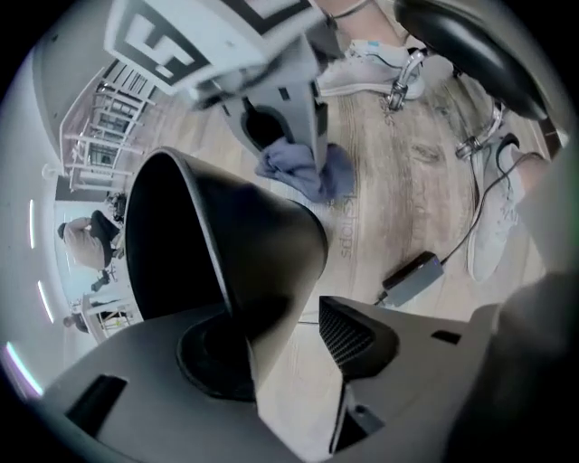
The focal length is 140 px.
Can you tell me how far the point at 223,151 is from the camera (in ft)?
1.213

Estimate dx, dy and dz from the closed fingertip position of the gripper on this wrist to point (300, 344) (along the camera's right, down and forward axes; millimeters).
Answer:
(19, 253, 191)

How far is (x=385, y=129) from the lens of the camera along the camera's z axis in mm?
217

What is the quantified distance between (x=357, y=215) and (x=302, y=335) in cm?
31.9

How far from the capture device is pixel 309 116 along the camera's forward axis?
2.96 inches

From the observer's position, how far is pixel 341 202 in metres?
0.261

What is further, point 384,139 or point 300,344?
point 300,344

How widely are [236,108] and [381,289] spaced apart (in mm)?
356

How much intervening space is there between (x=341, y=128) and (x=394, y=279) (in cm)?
33.1

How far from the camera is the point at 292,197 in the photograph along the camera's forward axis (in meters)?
0.295

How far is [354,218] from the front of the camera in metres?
0.253

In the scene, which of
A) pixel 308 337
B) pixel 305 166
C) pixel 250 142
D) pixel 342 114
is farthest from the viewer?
pixel 308 337

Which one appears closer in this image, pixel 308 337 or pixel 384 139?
pixel 384 139

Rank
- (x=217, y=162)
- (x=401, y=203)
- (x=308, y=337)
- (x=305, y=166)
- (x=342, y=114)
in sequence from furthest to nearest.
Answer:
(x=217, y=162)
(x=308, y=337)
(x=342, y=114)
(x=401, y=203)
(x=305, y=166)

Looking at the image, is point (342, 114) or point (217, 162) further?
point (217, 162)

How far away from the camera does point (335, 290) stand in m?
0.270

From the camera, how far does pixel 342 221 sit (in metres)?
0.261

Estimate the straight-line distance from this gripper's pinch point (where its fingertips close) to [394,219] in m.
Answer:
0.237

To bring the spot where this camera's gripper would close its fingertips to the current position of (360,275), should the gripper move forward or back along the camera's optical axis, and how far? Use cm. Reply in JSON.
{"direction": "forward", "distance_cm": 14.1}

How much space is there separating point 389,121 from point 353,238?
0.900 ft

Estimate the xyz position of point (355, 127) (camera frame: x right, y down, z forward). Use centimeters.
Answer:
(14.1, -22.7, 24.0)

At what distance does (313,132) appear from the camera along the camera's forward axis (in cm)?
8.6

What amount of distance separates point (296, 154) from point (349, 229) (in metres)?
0.203

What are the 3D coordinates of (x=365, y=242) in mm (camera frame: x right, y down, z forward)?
(146, 24, 247)

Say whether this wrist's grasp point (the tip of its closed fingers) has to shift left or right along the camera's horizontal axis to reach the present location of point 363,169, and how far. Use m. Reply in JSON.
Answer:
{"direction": "right", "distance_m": 0.138}

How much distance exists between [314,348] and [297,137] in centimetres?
43.3

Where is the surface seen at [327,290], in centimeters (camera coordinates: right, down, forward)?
(7.9, 13.1, 27.6)
